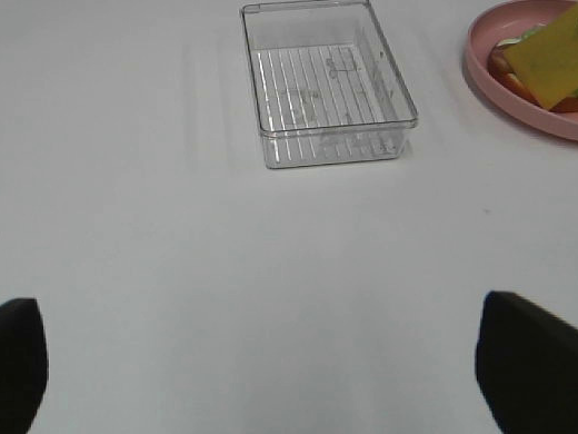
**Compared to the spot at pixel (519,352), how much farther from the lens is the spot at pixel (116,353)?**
26.2 centimetres

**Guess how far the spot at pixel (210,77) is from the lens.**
55.3 centimetres

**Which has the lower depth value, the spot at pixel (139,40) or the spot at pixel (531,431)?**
the spot at pixel (531,431)

